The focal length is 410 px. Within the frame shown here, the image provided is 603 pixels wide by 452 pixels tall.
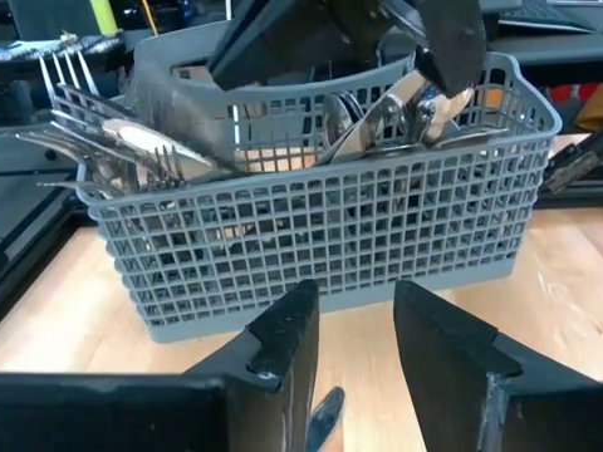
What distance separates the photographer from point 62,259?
1.332 feet

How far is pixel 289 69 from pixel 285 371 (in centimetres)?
18.1

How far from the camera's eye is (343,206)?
264 mm

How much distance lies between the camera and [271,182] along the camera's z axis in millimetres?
242

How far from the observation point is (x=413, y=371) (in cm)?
8.8

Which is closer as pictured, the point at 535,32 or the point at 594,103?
the point at 535,32

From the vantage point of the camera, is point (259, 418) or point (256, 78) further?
point (256, 78)

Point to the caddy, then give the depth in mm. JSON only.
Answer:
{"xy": [331, 215], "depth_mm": 270}

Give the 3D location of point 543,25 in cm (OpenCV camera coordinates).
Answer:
(42.6, -35.3, 70.6)

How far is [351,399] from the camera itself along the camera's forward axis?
10.28 inches

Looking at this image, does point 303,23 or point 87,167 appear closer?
point 303,23

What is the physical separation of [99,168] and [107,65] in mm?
1459

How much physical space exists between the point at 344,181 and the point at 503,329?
0.541 feet

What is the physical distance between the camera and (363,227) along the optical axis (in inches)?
11.21

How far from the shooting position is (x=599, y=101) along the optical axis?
1147 mm

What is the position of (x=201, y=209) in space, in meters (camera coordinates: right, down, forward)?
(-0.058, -0.010, 0.240)

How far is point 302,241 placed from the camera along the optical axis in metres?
0.280

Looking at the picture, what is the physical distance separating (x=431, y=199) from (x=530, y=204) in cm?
8.5
